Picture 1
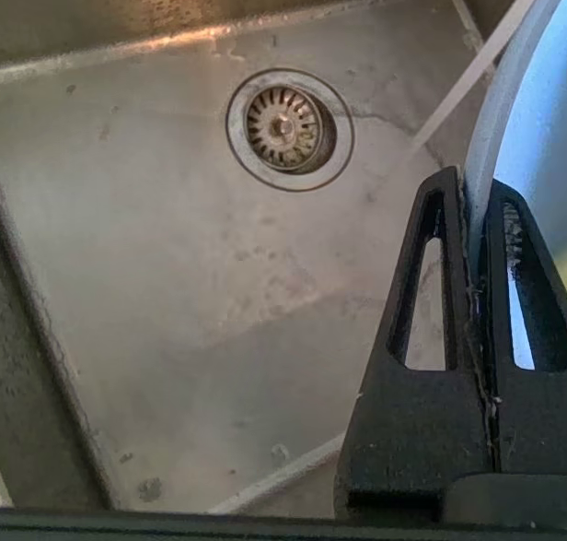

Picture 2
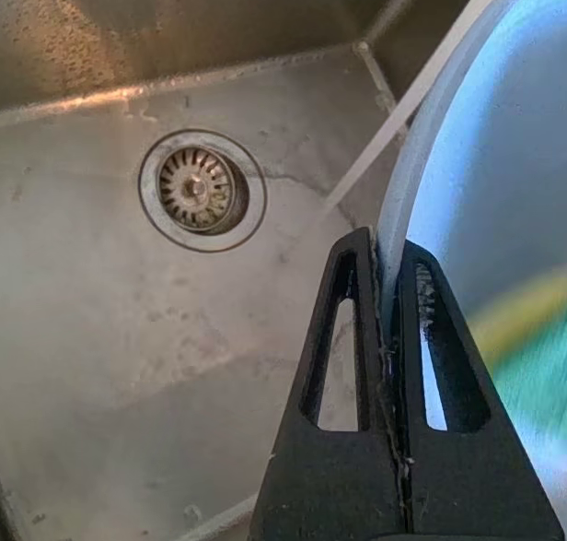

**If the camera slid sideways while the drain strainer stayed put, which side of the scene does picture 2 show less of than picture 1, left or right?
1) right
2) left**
2

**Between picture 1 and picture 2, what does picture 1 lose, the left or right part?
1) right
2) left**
1

